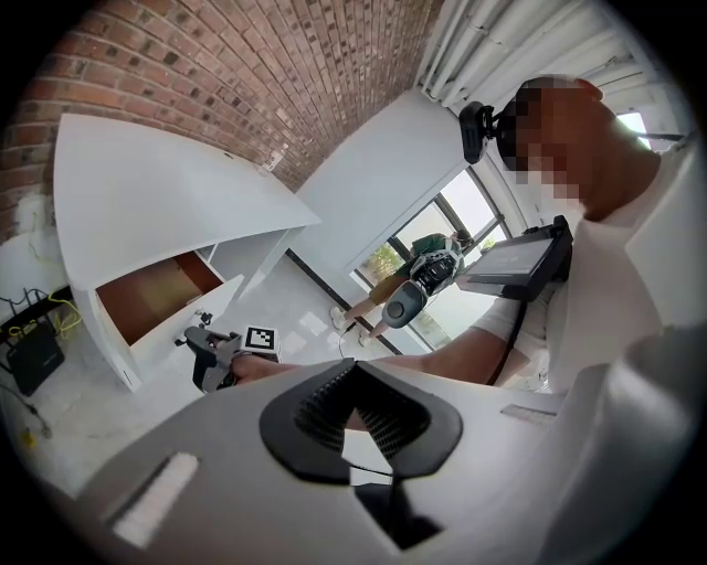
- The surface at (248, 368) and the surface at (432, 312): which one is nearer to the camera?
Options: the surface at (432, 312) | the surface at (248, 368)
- the surface at (248, 368)
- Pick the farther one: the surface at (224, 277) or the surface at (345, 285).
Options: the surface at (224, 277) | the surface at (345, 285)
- the surface at (345, 285)
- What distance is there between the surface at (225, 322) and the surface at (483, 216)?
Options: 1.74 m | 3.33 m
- 3.33 m
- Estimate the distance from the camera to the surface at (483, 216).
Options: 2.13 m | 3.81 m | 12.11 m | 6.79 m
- 2.13 m
